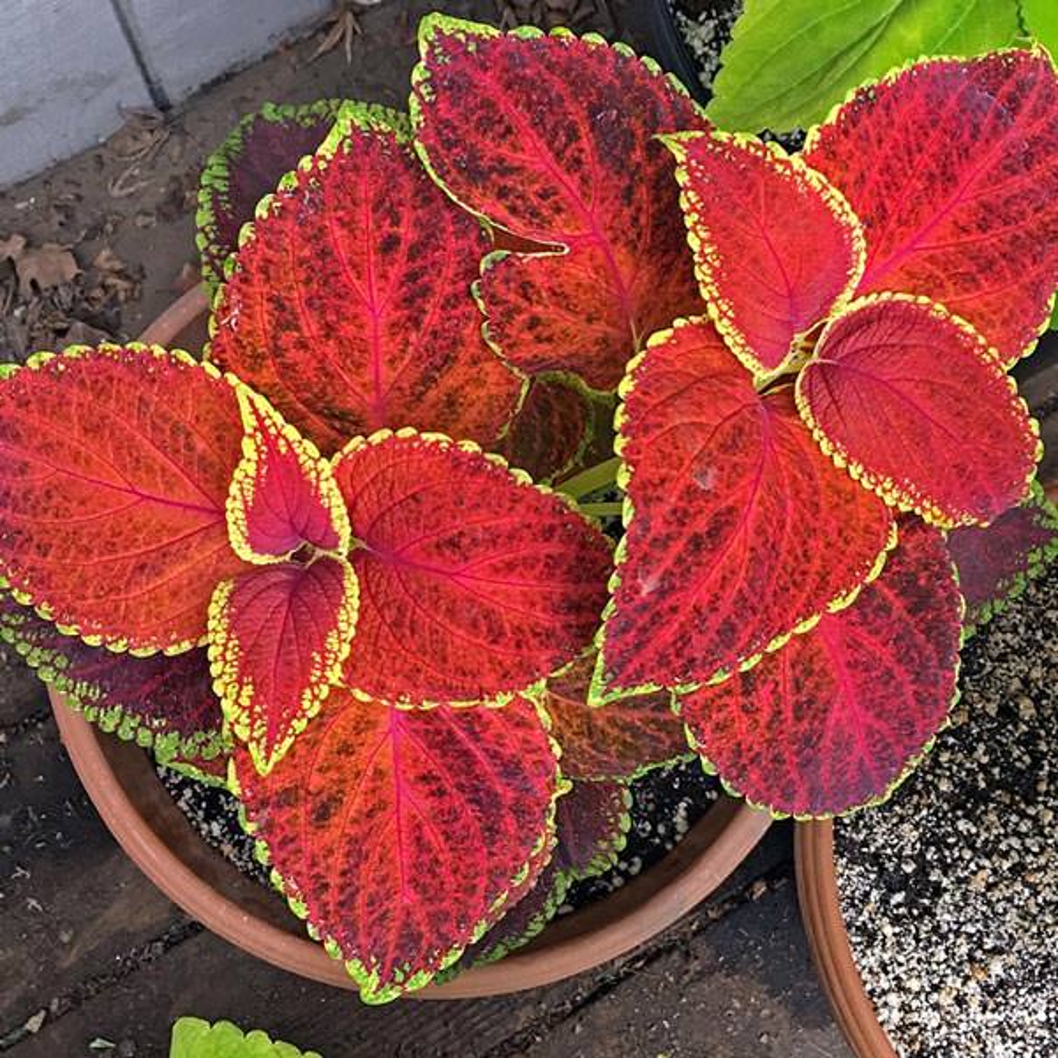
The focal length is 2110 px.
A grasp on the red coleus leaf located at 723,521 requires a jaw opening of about 4 inches.
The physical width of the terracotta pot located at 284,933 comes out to 12 inches.
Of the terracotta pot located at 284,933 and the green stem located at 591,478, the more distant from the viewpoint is the terracotta pot.
